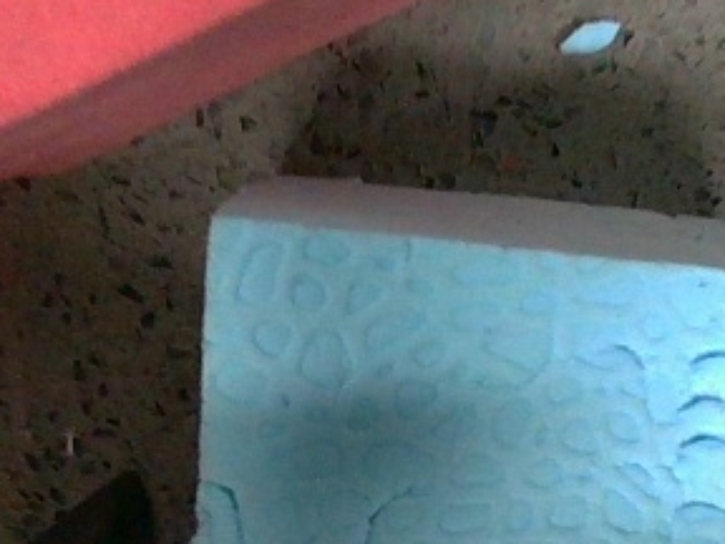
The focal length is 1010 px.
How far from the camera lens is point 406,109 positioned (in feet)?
0.427

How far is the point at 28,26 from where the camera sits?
70 millimetres

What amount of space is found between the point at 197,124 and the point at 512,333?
70mm

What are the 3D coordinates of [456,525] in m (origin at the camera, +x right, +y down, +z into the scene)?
(0.007, 0.019, 0.074)

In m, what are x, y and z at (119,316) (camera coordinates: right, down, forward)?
(-0.031, 0.006, 0.133)

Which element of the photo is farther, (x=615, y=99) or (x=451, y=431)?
(x=615, y=99)

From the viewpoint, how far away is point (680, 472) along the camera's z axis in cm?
7.4

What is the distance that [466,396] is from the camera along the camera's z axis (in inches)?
2.87

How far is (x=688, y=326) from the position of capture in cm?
7.3

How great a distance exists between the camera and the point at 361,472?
0.242 feet

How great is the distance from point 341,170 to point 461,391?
6.3 centimetres

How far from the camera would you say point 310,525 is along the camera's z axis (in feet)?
0.244

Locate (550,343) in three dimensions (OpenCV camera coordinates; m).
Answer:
(0.014, 0.005, 0.073)

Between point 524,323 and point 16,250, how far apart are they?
82 millimetres

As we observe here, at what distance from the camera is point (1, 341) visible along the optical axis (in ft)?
0.437

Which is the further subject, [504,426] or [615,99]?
[615,99]

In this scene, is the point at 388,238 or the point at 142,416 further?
the point at 142,416

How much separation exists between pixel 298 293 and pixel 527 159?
0.067 meters

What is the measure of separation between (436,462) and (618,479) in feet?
0.046

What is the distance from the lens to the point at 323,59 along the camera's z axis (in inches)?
5.09

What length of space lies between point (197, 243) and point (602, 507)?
0.239 ft
